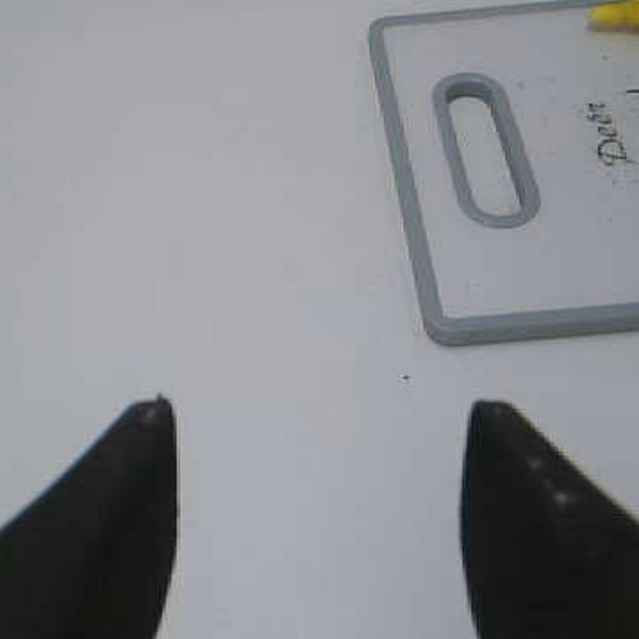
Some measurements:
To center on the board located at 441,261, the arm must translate right.
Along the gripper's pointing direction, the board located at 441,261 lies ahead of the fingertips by 0.286 m.
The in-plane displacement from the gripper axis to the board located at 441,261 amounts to 0.063 m right and 0.086 m down.
